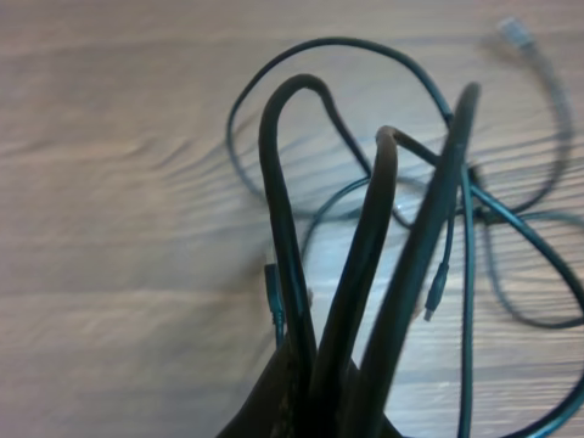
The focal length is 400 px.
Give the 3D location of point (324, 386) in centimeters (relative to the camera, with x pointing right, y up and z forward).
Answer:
(0.6, -3.1, 7.2)

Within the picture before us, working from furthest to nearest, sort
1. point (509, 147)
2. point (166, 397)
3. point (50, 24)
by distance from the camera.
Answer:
point (50, 24) → point (509, 147) → point (166, 397)

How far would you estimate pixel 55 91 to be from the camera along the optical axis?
13.34 inches

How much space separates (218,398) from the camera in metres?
0.300

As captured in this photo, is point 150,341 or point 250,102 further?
point 250,102

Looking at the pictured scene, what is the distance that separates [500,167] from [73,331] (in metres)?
0.366

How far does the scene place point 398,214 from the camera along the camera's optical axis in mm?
318

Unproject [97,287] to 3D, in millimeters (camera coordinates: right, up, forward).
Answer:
(-149, -53, 315)

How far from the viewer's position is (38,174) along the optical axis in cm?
32.9

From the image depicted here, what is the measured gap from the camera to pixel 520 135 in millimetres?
326

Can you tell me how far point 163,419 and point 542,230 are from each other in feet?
1.095

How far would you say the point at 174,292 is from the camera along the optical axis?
0.313 m

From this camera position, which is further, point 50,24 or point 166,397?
point 50,24

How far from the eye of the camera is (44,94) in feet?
1.111

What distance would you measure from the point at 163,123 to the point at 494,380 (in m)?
0.336

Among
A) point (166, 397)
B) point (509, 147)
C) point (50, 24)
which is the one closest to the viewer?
point (166, 397)

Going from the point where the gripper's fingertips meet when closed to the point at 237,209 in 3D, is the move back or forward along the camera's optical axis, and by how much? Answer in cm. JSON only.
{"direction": "forward", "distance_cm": 22.6}

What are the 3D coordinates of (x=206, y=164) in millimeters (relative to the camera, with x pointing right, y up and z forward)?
(-69, 44, 327)

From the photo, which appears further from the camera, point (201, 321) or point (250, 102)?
point (250, 102)

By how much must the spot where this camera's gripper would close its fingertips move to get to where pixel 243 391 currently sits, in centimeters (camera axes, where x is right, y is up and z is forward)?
(-4.1, -9.6, 20.6)

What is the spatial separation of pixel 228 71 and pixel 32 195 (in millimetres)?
186

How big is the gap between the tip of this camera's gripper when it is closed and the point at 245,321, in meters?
0.222

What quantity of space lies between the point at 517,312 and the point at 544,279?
0.036 metres

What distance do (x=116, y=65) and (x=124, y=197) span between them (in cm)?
11.5

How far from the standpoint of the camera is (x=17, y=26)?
1.142ft

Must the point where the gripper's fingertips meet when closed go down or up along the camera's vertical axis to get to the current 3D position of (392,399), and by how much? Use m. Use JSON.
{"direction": "down", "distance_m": 0.105}

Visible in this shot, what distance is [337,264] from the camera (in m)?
0.313
